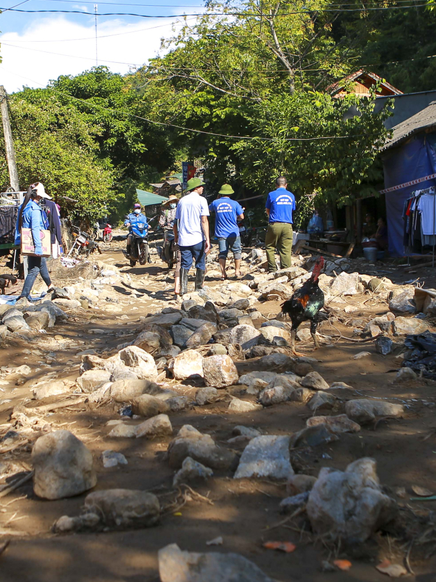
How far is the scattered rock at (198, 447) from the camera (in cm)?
301.0
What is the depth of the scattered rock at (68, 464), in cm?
280.7
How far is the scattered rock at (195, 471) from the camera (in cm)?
283.6
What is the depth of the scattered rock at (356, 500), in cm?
231.4
